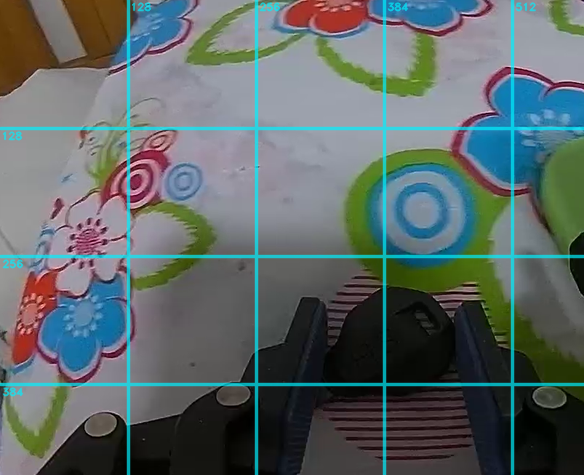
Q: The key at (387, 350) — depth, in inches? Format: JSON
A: {"result_in": 4.5}
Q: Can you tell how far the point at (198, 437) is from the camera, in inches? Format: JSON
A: {"result_in": 2.8}
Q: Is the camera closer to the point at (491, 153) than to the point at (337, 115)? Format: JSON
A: {"result": true}
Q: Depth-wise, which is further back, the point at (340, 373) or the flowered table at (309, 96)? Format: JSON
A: {"result": "flowered table at (309, 96)"}
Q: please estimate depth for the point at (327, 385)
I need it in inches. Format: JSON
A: {"result_in": 4.7}
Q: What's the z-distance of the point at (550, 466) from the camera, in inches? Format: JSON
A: {"result_in": 2.3}
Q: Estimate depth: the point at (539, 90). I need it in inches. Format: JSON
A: {"result_in": 6.6}
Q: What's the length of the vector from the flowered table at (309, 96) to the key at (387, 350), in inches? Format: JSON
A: {"result_in": 4.6}
